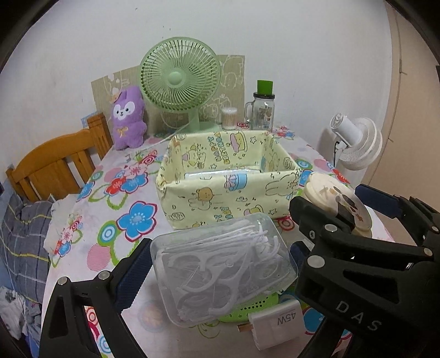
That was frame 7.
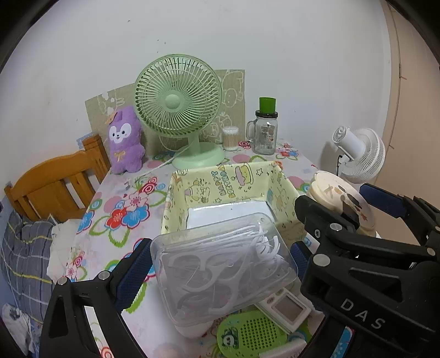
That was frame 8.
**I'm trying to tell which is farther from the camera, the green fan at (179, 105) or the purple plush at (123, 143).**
the purple plush

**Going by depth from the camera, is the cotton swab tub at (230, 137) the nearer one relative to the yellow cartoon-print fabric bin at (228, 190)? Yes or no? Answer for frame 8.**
no

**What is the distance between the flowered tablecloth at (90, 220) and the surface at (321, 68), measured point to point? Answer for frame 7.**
1012 mm

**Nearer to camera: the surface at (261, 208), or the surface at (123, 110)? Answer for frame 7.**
the surface at (261, 208)

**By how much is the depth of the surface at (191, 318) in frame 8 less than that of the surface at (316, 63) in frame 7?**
427 mm

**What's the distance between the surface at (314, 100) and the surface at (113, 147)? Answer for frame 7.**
913 mm

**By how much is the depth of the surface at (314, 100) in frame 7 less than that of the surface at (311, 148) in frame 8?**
120 mm

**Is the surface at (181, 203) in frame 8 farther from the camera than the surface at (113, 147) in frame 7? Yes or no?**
no

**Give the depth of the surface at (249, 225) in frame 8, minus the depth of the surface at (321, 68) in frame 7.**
-402 mm

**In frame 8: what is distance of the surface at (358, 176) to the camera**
577 mm

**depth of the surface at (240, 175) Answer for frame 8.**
323 mm

